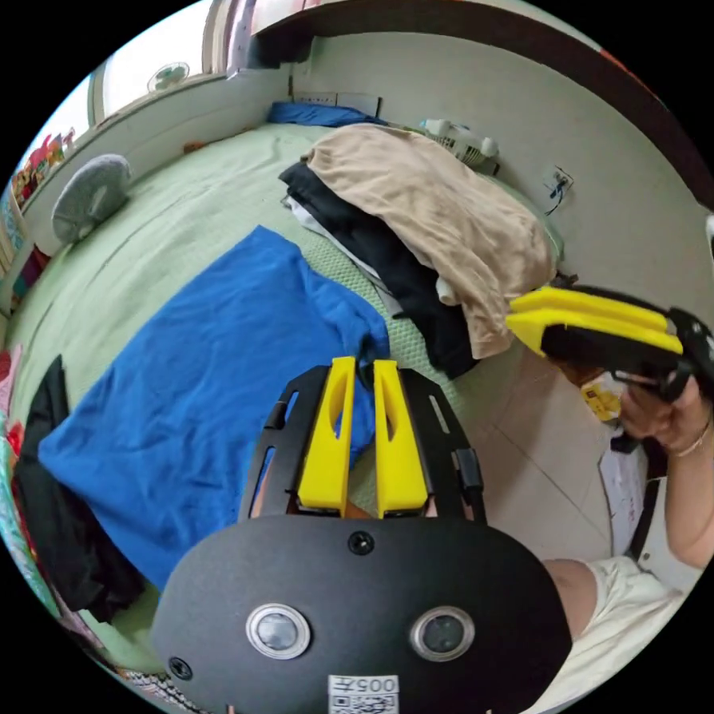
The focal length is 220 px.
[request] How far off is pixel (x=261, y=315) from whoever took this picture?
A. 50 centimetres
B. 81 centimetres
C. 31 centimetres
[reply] C. 31 centimetres
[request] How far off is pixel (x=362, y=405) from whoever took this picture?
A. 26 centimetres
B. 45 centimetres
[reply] A. 26 centimetres
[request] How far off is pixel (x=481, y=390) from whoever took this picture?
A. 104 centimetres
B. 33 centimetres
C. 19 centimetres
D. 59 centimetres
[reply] B. 33 centimetres
